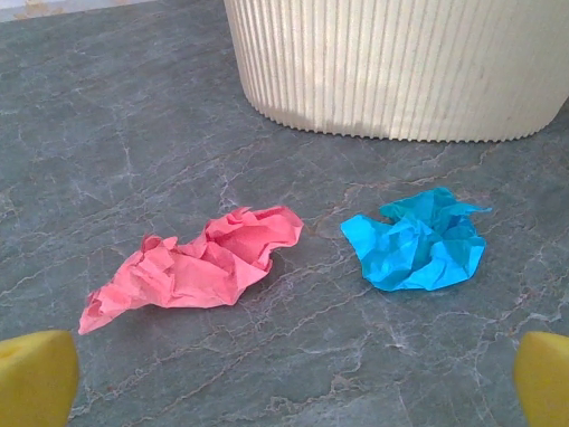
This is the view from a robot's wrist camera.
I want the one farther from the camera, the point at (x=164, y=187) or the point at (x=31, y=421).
The point at (x=164, y=187).
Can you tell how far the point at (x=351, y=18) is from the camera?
18.7 centimeters.
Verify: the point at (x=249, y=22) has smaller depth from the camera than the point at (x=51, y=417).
Nope.
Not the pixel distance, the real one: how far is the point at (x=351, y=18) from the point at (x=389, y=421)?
16.1 centimeters.
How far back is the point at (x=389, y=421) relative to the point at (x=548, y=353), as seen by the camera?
7.0 centimeters.
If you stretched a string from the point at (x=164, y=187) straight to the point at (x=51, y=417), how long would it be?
15.0 centimeters.
